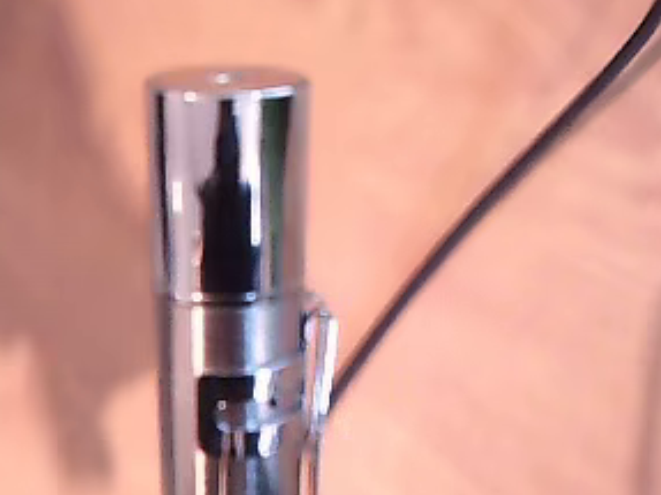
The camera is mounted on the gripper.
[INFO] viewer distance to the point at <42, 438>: 0.346m
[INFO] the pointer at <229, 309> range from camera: 0.105m
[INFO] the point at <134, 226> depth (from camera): 0.342m
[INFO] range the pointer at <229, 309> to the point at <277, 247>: 0.008m
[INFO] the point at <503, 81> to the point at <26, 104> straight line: 0.160m
